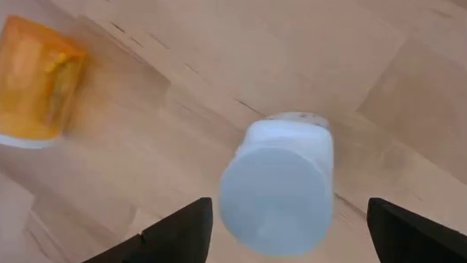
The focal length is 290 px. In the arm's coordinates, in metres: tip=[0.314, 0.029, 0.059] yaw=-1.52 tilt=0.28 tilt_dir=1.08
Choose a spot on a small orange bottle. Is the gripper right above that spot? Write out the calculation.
Small orange bottle: pixel (38, 60)
Going straight down, the gripper lands at: (293, 208)
Offset right in the picture ≈ -0.153 m
Offset up in the picture ≈ 0.062 m
Picture right, in the arm's axes = (cos(yaw), sin(yaw)) = (cos(-1.52), sin(-1.52)) = (0.051, -0.999)
Picture up, in the arm's axes = (-sin(yaw), cos(yaw)) = (0.999, 0.051)
Move = offset right × picture right + offset up × picture up = -0.153 × (0.051, -0.999) + 0.062 × (0.999, 0.051) = (0.054, 0.156) m
New position = tip + move = (0.314, 0.029) + (0.054, 0.156) = (0.368, 0.185) m
Length of the move = √(0.054² + 0.156²) = 0.165 m
Lined up (within 0.02 m)? 0.165 ≥ 0.02, so no
